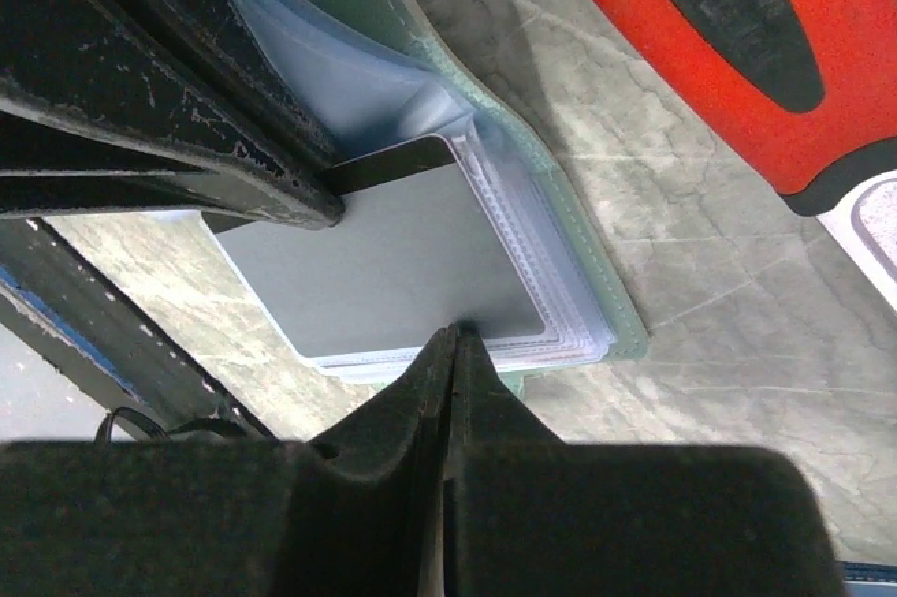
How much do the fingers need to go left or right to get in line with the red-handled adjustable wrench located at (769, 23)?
48 mm to the right
